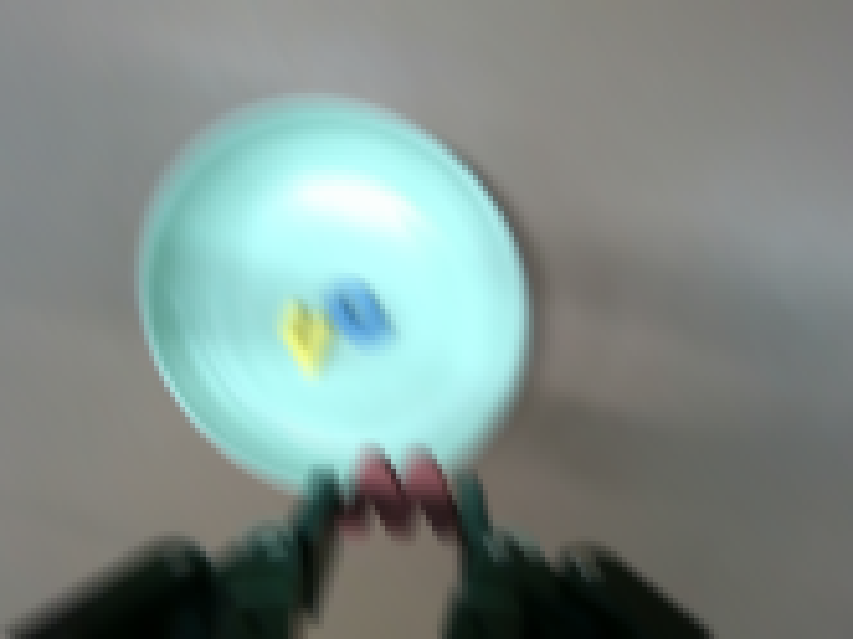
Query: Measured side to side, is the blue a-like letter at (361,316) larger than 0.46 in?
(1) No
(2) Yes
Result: (2)
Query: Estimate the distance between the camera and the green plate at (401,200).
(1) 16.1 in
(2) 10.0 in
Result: (2)
